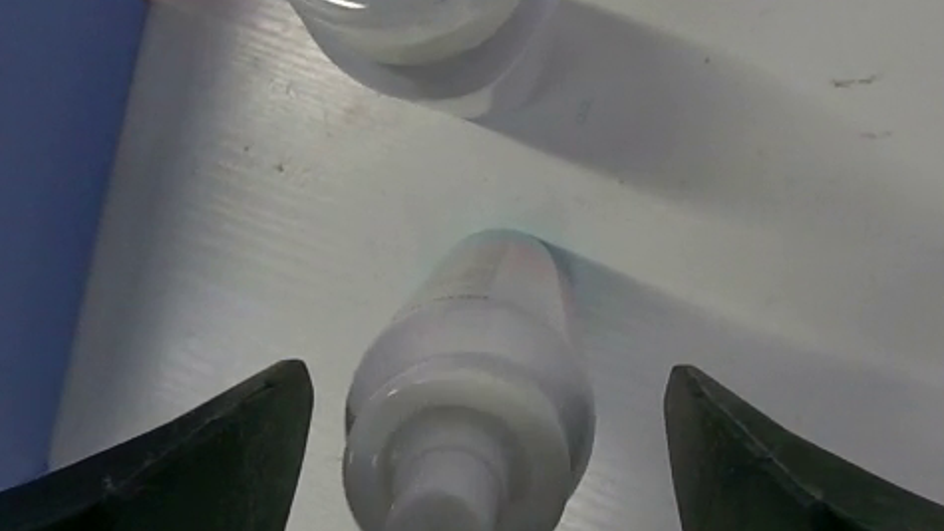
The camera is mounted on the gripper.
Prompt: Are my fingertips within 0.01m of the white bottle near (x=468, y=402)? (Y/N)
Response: N.

